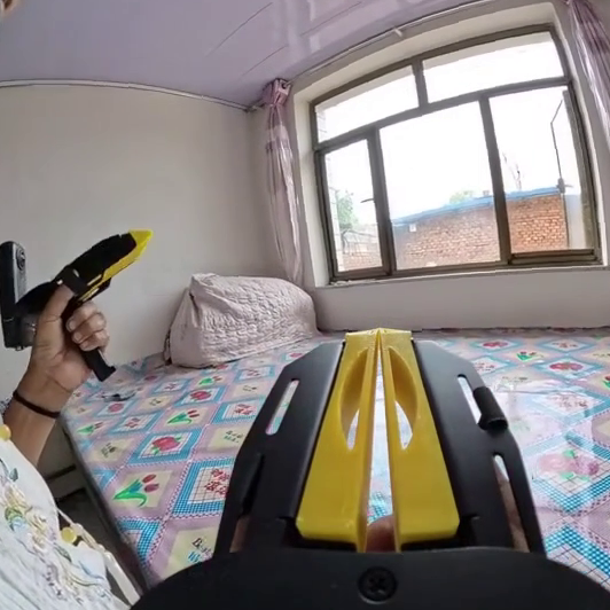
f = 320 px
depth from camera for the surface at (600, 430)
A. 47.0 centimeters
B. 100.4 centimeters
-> A
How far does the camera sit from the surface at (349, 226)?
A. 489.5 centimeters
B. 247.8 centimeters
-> B
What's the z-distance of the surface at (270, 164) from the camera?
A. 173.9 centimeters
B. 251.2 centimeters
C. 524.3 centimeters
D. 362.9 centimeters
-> B
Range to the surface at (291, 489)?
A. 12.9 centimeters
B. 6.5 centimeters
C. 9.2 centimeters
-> B
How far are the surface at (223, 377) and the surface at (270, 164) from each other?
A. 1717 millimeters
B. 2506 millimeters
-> A
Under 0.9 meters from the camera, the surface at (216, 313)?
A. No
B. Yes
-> A
